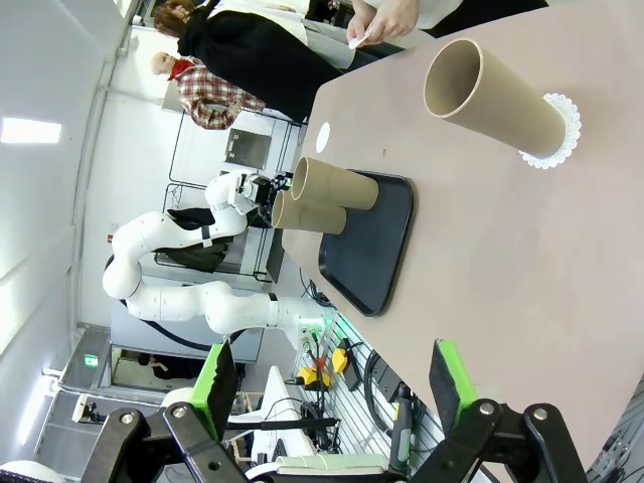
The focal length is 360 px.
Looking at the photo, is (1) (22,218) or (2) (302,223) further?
(1) (22,218)

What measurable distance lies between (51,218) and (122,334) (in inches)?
68.98

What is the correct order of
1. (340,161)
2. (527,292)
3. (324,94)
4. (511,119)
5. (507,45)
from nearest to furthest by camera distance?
(511,119), (527,292), (507,45), (340,161), (324,94)

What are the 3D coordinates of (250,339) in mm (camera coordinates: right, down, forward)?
(-973, 1129, 4607)

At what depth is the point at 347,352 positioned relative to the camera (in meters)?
1.001

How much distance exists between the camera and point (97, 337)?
4156 mm

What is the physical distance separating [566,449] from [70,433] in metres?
3.834

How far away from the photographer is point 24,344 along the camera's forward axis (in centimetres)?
247.1

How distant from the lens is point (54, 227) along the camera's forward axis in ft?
10.009

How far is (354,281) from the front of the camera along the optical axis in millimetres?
756

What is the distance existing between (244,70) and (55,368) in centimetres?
382.6

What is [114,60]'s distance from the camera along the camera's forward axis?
3.402m

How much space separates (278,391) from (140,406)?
9.431 ft

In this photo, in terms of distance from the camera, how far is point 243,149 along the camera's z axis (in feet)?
14.003

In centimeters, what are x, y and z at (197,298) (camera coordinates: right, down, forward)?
(-38.8, 13.8, 106.5)

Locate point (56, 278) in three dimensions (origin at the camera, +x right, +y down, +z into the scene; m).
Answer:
(-2.865, 0.267, 3.152)

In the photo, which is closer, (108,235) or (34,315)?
(34,315)

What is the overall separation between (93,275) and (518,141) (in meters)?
4.930

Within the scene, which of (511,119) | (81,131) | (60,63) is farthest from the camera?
(81,131)

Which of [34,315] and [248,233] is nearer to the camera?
[34,315]

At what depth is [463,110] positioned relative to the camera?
0.956 feet

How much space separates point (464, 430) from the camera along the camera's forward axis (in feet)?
0.283

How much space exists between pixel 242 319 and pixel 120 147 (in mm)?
3820
